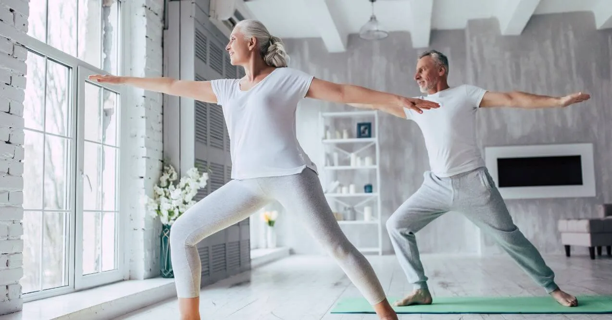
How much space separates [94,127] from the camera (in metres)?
3.88

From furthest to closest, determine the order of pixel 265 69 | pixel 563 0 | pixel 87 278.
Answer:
pixel 563 0
pixel 87 278
pixel 265 69

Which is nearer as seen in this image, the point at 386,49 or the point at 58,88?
the point at 58,88

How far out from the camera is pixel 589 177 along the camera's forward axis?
24.3 ft

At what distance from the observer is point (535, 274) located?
303 centimetres

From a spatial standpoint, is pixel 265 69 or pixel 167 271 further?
pixel 167 271

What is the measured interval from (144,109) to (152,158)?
37 cm

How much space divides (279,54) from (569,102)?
1420 millimetres

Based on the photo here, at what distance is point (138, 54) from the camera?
4277 millimetres

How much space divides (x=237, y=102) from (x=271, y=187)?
36 cm

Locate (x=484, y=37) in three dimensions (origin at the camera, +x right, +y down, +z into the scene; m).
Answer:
(2.42, -1.67, 7.80)

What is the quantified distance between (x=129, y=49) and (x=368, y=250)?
446 centimetres

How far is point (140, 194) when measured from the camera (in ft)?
13.6

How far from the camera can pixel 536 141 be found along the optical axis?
758cm

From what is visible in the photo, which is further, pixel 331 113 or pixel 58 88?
pixel 331 113

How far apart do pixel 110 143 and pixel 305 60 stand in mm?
4845

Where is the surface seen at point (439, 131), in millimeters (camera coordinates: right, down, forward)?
(701, -150, 3012)

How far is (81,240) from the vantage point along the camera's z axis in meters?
3.57

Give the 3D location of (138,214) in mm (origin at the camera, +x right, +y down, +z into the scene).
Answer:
(-1213, 396, 4160)

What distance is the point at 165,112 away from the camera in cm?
458

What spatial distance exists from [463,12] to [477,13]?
0.21m

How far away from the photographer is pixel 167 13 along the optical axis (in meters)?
4.68

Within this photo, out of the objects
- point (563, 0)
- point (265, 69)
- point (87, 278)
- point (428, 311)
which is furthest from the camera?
point (563, 0)
